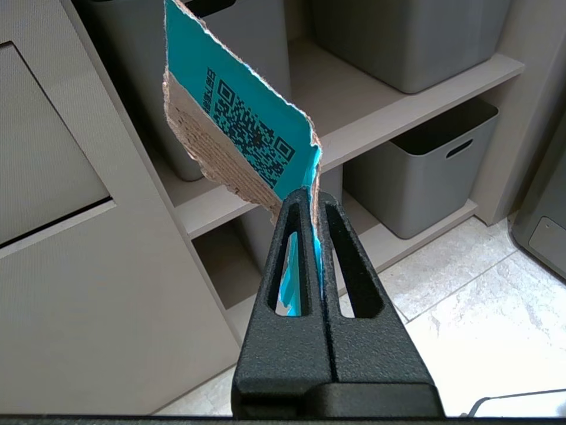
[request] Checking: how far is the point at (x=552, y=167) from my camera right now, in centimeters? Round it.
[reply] 81 centimeters, roughly.
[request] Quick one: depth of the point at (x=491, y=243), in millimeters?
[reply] It's roughly 1017 millimeters from the lens.
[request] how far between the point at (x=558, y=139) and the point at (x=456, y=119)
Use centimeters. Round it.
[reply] About 23 centimeters.
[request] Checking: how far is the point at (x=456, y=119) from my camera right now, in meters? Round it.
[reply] That's 0.95 meters.
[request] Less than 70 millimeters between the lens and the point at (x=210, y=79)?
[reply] no
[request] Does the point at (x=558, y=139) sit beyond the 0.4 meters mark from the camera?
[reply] yes
